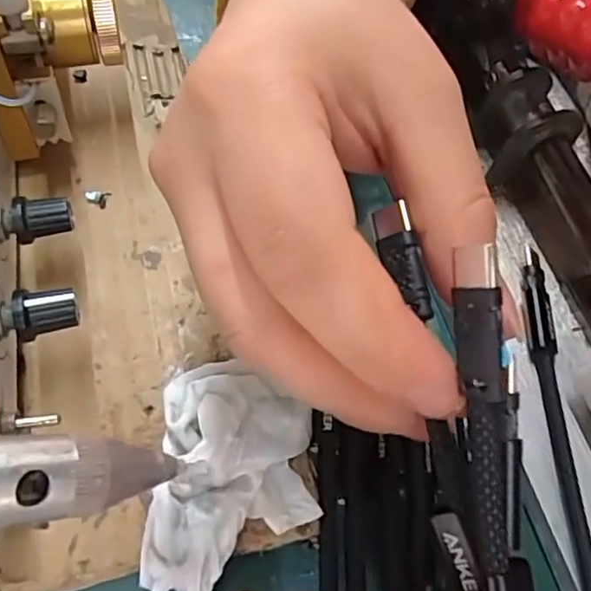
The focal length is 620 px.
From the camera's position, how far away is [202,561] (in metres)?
0.164

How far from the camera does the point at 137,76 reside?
0.795ft

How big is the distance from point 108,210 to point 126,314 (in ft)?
0.136

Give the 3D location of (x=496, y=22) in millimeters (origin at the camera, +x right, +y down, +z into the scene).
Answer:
(67, -92, 205)

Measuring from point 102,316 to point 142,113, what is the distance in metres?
0.087

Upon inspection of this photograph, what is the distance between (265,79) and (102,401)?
11.8 cm

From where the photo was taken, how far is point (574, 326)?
203mm

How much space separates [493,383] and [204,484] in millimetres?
97

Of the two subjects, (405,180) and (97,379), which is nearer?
(405,180)

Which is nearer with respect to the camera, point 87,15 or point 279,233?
point 279,233

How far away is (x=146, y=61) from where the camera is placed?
0.812 feet

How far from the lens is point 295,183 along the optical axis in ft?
0.334

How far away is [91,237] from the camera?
209 mm

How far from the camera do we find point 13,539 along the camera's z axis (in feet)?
0.552

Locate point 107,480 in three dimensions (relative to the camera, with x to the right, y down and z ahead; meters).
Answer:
(-0.036, 0.034, 0.117)

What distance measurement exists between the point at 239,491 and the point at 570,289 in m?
0.121

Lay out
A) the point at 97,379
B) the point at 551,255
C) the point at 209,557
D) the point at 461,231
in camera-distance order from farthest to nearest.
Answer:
the point at 551,255 → the point at 97,379 → the point at 209,557 → the point at 461,231

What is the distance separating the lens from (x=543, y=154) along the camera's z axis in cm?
19.9

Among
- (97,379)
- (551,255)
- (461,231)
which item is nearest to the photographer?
(461,231)

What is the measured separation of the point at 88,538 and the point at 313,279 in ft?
0.371

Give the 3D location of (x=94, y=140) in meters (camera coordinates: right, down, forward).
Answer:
(-0.077, -0.059, 0.226)

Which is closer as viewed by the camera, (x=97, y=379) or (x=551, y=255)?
(x=97, y=379)

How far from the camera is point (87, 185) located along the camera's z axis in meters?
0.216
